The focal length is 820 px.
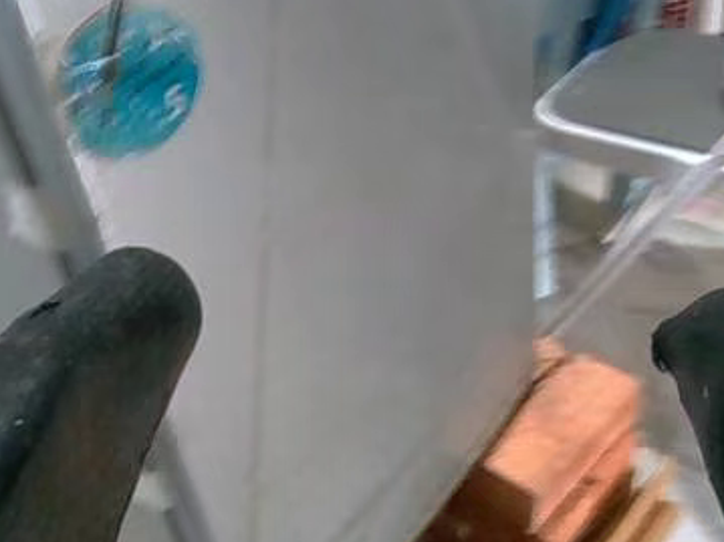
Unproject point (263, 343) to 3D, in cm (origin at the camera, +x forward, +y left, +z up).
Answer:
(51.4, 6.2, -4.6)

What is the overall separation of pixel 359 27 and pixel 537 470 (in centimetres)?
50.7

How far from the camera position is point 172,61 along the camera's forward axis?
0.40 meters

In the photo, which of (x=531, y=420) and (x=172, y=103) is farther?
(x=531, y=420)

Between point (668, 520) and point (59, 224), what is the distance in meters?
0.81

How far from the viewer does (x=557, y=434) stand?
860 millimetres

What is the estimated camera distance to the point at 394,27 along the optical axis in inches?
21.17

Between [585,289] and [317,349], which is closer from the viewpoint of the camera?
[317,349]

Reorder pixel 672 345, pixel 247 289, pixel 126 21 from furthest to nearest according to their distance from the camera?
pixel 247 289
pixel 126 21
pixel 672 345

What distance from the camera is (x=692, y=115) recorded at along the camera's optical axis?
952 millimetres

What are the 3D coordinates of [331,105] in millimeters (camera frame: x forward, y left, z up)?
(506, 19, 102)

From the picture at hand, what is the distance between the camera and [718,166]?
85.1 cm

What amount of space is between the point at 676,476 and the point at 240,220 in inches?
30.38

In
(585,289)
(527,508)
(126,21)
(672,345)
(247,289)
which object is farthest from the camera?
(585,289)

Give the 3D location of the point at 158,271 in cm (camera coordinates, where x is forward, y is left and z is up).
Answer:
(10.8, 2.7, 0.0)

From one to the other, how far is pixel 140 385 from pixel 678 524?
1.01 meters

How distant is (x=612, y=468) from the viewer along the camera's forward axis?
0.91 m

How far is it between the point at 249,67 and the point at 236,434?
0.749 ft

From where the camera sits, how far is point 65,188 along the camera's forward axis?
0.39 metres

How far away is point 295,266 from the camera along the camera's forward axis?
1.701ft

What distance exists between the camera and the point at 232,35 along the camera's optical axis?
427 mm

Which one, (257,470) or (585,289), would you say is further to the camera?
(585,289)

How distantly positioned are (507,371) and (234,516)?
384mm
